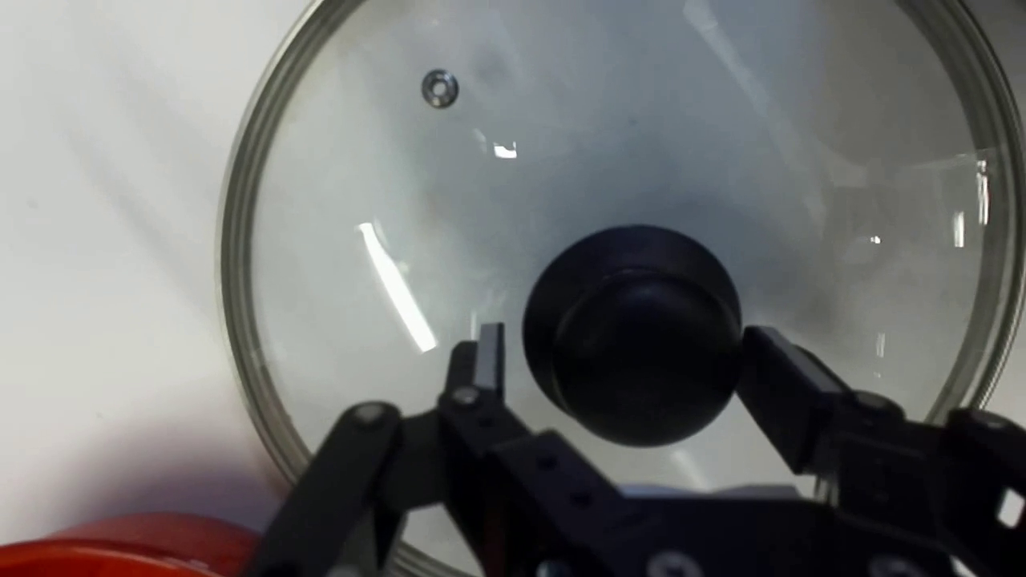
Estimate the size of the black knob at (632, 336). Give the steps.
Real span ~ 6.5 cm
Endpoints: (632, 227), (632, 445)
Span in pixels = 445 - 227 = 218 px
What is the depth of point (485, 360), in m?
0.141
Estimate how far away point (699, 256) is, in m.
0.178
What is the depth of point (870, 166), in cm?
18.5
